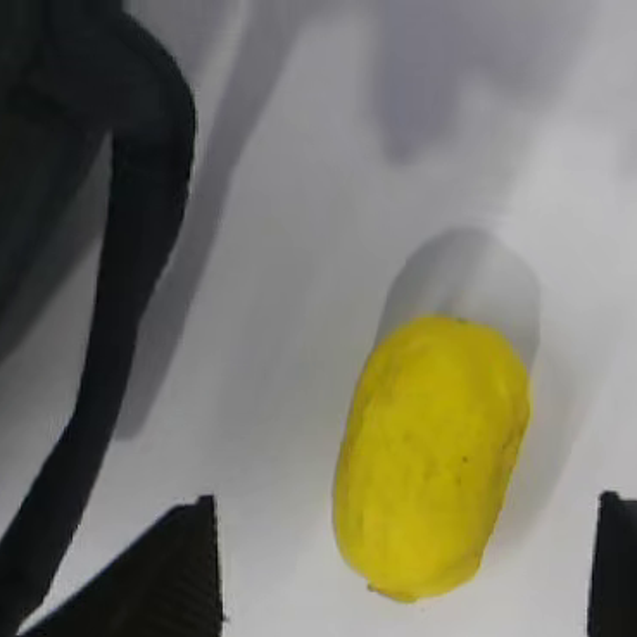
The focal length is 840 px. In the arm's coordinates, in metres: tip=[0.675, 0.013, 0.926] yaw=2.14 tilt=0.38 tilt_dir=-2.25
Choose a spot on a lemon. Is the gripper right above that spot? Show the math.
Lemon: at (437, 418)
Spot straight below the gripper: (433, 475)
Gap right in the image ≈ 0.001 m
Gap up in the image ≈ 0.012 m
Image right, in the arm's axes = (cos(yaw), sin(yaw)) = (cos(2.14), sin(2.14)) = (-0.539, 0.842)
Image up, in the arm's axes = (-sin(yaw), cos(yaw)) = (-0.842, -0.539)
Move = gap right × image right + gap up × image up = 0.001 × (-0.539, 0.842) + 0.012 × (-0.842, -0.539) = (-0.011, -0.006) m
Goal = tip + move = (0.675, 0.013) + (-0.011, -0.006) = (0.664, 0.007) m
Distance to move = √((-0.011)² + (-0.006)²) = 0.013 m
Lined up (within 0.02 m)? 0.013 < 0.02, so yes
